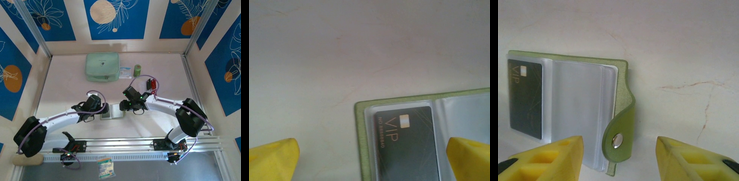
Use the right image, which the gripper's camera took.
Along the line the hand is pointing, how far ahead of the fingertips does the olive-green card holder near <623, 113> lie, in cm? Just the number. 2.5
